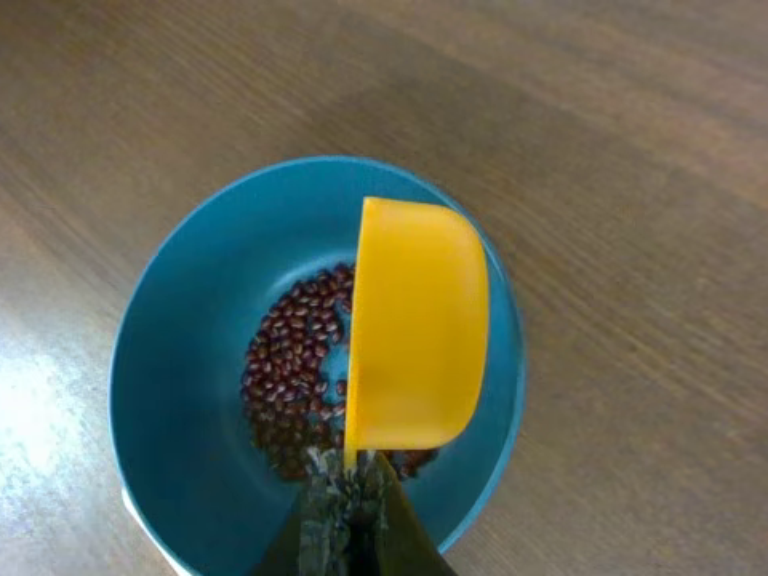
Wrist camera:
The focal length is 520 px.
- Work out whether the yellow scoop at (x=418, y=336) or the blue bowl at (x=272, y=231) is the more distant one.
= blue bowl
